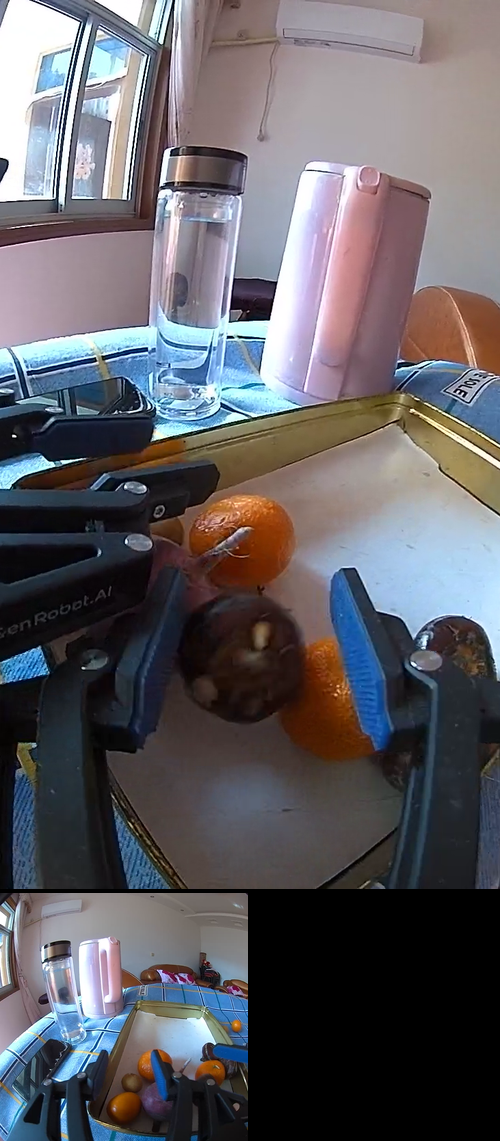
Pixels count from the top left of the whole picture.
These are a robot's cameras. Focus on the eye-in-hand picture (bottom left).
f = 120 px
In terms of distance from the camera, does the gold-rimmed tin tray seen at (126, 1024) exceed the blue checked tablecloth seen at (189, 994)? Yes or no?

No.

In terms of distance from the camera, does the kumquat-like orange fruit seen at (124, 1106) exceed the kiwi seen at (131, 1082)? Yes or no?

No.

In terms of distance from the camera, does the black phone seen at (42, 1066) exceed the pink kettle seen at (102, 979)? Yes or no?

No.

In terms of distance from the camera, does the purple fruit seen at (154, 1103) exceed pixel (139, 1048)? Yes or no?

No.

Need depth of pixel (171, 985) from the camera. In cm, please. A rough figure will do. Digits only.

42

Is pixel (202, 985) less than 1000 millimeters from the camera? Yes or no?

No.

